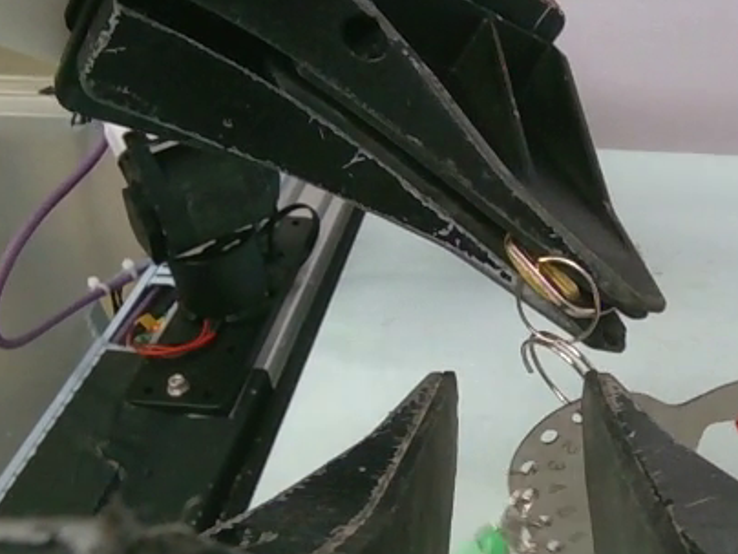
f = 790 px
### Which of these two is further from the camera: the spot at 373,520, the spot at 278,370?
The spot at 278,370 sits farther back.

### please estimate depth for the spot at 536,178
Answer in centimeters.
Looks like 17.1 cm.

### What is the true 3D distance from the spot at 486,46 to the spot at 278,370 in centimeters?
That's roughly 39.4 cm.

### Is the spot at 486,46 more remote from the camera than the spot at 609,136?
no

### What is the depth value of the spot at 492,487 in centimeters?
It's 45.0 cm away.

### The spot at 227,364 — depth in centimeters?
Somewhere near 54.5 cm.

